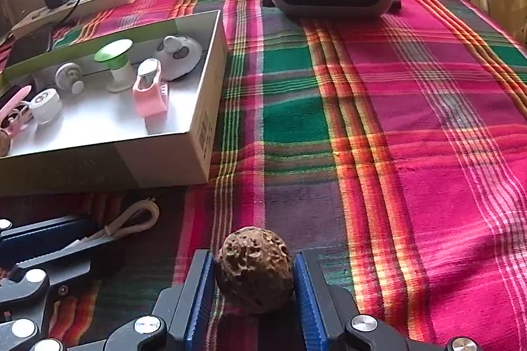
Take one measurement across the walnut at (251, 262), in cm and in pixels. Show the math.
True size ≈ 3.1 cm
Edges: (246, 227), (260, 313)
Size in pixels = sqrt((260 - 246)^2 + (313 - 227)^2) = 87 px
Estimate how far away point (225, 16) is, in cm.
31.8
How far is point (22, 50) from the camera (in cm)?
37.1
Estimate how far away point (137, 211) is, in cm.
15.8
